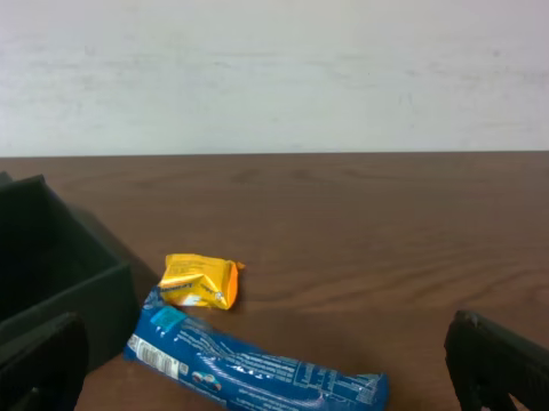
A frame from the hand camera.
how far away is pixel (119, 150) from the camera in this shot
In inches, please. Roughly 23.6 inches from the viewpoint.
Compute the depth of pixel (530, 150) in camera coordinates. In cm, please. It's 64.3 centimeters away.
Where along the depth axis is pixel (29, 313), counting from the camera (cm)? The depth is 21.4 centimeters.
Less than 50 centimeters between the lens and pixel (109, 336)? yes
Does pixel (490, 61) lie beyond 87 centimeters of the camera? no
